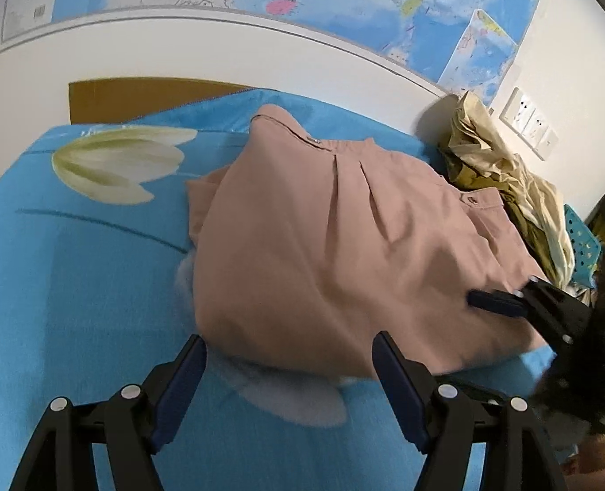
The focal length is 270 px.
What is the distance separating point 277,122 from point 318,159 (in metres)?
0.060

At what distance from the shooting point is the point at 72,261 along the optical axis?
0.126 meters

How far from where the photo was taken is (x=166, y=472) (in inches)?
2.99

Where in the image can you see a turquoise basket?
(581, 238)

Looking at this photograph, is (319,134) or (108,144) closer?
(108,144)

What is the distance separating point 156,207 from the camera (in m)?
0.180

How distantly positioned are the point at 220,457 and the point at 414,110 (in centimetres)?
49.7

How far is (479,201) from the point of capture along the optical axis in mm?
337

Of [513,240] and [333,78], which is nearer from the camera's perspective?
[513,240]

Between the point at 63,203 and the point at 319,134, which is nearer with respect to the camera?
the point at 63,203

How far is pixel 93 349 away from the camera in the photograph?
10.1cm

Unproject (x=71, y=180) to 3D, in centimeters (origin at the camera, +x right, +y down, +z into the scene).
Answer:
(-19.7, -6.3, 16.7)

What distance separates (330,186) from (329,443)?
0.559 feet

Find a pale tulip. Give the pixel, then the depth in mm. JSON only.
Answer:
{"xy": [118, 164], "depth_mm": 200}

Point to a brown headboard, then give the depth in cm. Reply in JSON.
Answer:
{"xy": [132, 94], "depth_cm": 28.9}

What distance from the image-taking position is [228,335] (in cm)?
11.5

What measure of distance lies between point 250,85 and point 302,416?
39.0 cm

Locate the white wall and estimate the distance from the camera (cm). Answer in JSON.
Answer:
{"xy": [198, 51], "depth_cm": 28.1}

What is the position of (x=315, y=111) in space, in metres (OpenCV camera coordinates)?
(0.020, -0.194, 0.361)

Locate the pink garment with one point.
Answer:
(331, 250)

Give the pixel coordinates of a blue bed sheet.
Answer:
[43,316]

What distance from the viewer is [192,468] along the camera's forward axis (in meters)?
0.082

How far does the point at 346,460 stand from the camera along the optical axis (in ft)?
0.346
